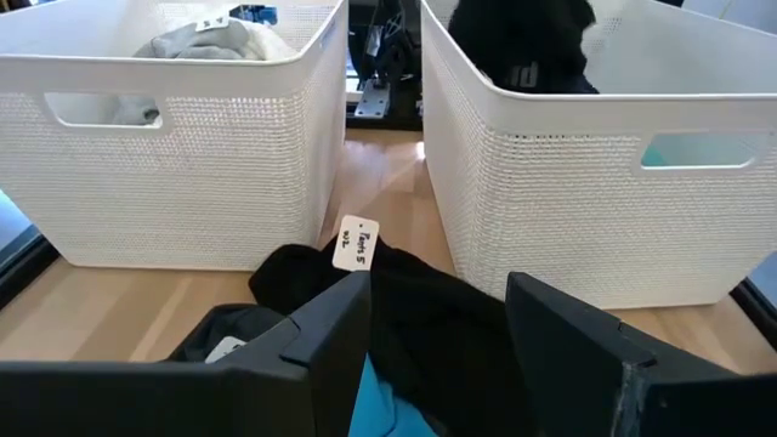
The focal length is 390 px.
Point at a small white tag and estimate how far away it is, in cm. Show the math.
Position in the image: (355, 244)
Opposite edges: (337, 240), (374, 248)
Size in pixels = √((374 - 337)² + (248 - 240)²) = 38 px
Actual size ≈ 3.4 cm
Distance from the camera = focal length × actual size / size in pixels = 390 × 3.4 / 38 = 34.9 cm
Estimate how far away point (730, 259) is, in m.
0.326
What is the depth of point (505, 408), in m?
0.284
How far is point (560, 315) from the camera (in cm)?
7.5
